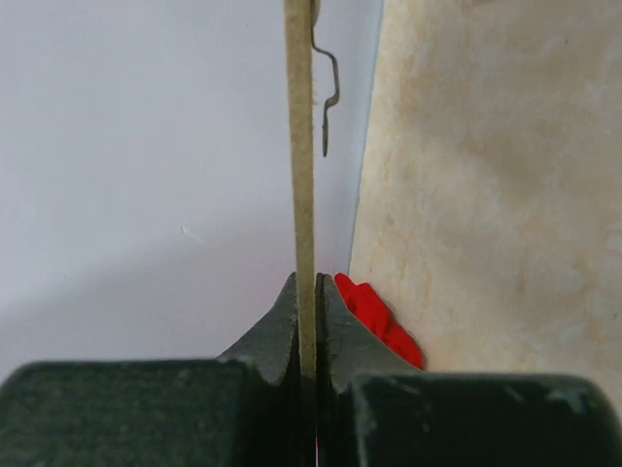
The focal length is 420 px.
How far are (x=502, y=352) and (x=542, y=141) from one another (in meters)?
0.199

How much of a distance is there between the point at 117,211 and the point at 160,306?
0.149 m

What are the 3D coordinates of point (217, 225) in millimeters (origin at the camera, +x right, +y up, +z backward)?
(-136, 12, -610)

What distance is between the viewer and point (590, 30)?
12.91 inches

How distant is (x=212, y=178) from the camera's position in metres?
0.593

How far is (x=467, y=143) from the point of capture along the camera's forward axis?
1.461 ft

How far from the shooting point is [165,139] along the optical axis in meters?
0.559

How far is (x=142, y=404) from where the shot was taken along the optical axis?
0.032m

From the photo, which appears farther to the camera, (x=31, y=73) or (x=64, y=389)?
(x=31, y=73)

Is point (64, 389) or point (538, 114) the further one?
point (538, 114)

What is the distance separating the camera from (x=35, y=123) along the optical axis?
500mm

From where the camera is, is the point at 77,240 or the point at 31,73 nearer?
the point at 31,73

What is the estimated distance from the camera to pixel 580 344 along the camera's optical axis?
33.1cm

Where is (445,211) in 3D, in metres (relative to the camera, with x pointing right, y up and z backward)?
(0.152, 0.025, -0.475)

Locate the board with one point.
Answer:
(300, 146)

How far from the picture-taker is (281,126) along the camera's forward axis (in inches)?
24.15

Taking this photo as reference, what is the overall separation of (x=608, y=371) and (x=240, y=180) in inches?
18.78

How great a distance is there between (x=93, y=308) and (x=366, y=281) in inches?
15.15
